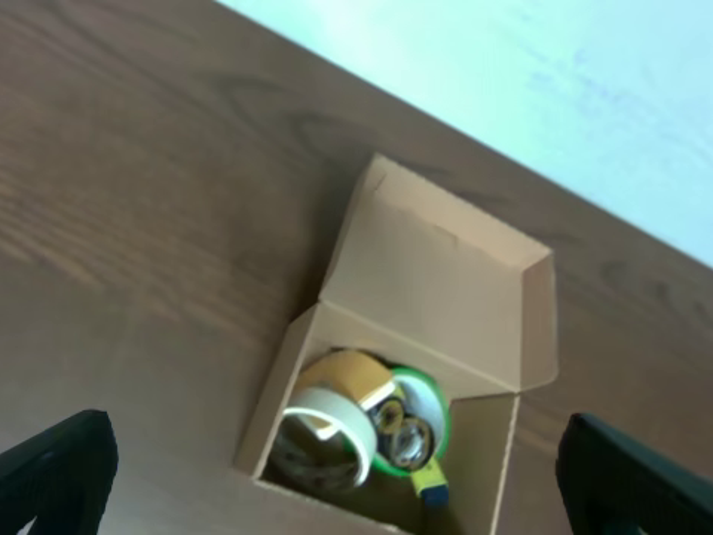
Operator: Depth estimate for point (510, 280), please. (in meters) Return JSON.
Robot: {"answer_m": 0.48}
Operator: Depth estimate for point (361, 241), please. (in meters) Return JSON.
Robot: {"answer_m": 0.42}
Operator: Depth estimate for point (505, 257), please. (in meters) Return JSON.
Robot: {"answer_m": 0.48}
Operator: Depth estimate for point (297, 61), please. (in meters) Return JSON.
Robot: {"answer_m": 0.55}
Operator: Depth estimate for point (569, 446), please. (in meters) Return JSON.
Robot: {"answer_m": 0.09}
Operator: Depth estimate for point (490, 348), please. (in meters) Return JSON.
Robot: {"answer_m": 0.42}
